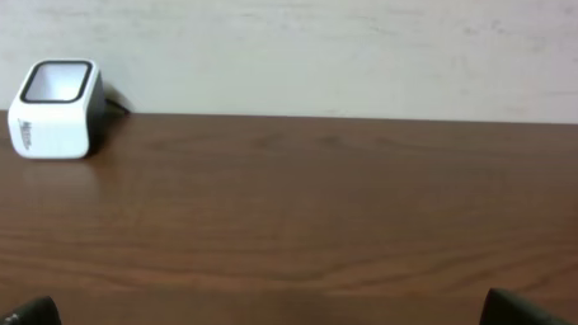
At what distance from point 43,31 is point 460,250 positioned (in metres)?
0.58

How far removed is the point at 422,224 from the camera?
15.92 inches

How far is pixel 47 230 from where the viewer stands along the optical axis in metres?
0.37

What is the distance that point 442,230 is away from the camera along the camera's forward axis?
0.40 m

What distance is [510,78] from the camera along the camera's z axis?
23.87 inches

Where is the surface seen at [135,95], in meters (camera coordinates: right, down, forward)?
(-0.225, -0.097, 0.595)

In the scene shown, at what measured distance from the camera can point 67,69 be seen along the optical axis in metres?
0.50

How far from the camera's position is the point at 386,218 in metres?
0.41

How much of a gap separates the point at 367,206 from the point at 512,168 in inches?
8.32

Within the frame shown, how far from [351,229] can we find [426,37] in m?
0.32

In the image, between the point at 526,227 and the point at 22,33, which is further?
the point at 22,33

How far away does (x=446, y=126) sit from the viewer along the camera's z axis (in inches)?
24.29

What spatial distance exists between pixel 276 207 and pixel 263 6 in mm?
281

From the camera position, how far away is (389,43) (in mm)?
576

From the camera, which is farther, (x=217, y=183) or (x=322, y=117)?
(x=322, y=117)

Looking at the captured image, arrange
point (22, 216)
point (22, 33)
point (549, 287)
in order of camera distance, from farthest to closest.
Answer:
point (22, 33) > point (22, 216) > point (549, 287)

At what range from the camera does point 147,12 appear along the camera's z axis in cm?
54.1

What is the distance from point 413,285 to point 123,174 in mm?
325

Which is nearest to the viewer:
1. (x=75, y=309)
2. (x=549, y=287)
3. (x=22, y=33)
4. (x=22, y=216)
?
(x=75, y=309)

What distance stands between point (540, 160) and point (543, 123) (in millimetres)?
139

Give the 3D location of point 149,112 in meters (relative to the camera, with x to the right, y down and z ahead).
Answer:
(-0.210, -0.075, 0.610)

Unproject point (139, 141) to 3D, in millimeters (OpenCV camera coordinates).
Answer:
(-196, -27, 529)

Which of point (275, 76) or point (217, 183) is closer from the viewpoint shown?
point (217, 183)
